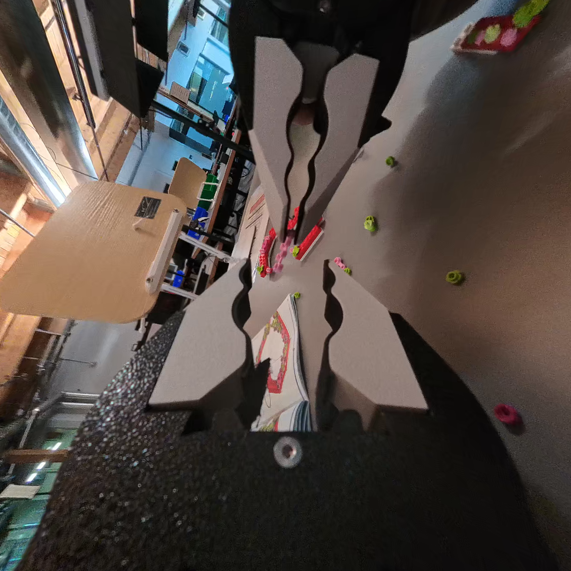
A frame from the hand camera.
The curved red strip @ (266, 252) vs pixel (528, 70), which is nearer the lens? Going with pixel (528, 70).
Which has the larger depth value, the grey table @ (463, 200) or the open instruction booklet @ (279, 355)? The open instruction booklet, I'd say.
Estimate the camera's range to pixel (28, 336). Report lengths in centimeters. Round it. Estimated at 485cm.
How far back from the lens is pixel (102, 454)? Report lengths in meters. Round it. 0.05m from the camera.
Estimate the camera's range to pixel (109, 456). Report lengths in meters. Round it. Close to 0.05m.
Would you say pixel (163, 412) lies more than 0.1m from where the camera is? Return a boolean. False
